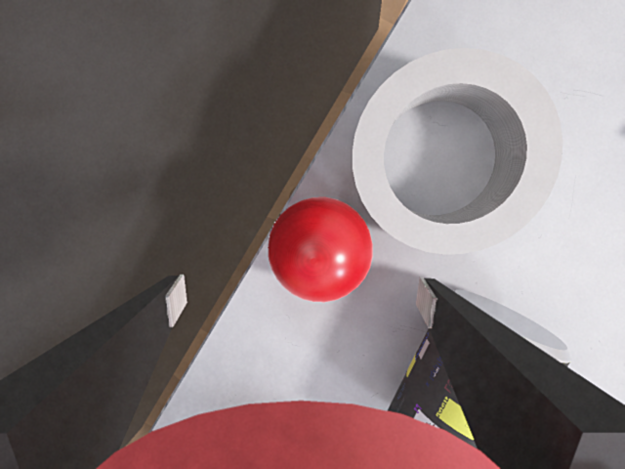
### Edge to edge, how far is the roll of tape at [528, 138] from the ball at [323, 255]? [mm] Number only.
6

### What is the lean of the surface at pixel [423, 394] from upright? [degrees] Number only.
32

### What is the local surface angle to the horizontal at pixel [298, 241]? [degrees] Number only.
24

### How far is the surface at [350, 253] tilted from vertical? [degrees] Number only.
53

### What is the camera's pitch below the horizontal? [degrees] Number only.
78

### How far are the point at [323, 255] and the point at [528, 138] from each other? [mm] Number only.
126

